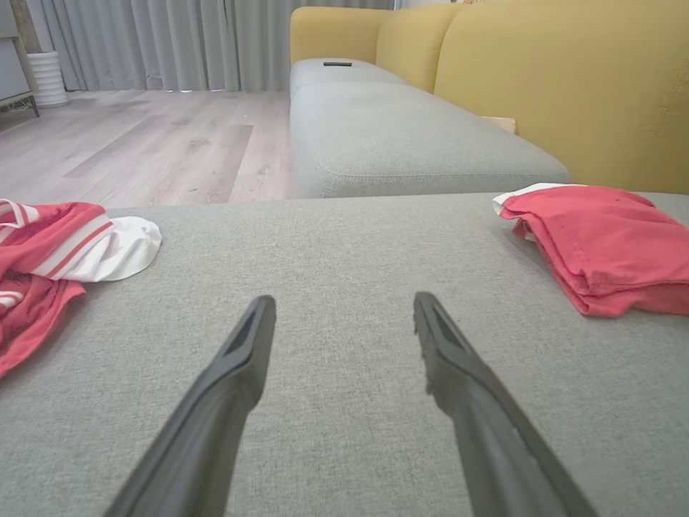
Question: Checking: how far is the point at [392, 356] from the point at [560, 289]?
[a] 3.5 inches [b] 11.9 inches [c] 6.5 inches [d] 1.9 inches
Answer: c

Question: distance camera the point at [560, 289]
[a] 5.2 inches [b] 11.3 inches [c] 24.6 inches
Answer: b

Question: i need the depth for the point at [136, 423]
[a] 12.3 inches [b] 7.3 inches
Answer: b

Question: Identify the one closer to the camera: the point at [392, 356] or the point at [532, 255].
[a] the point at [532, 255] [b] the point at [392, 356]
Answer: b

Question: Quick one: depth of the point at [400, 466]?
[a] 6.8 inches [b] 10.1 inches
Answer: a

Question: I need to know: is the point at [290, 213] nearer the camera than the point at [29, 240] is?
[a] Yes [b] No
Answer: b

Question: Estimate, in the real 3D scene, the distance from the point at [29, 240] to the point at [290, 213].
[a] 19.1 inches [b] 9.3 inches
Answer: b

